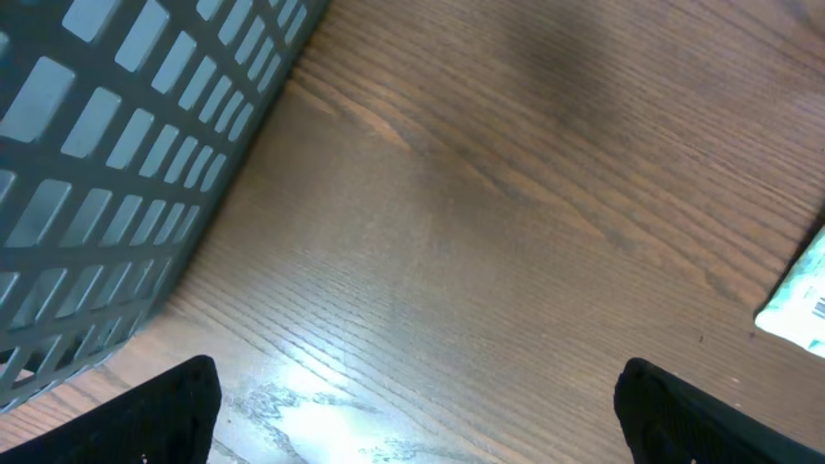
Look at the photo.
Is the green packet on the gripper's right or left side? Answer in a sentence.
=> Horizontally, the green packet is offset from the gripper to the right.
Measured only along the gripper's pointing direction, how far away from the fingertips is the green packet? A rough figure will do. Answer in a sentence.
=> Measured along the approach axis, the fingertips are short of the green packet by 18 centimetres.
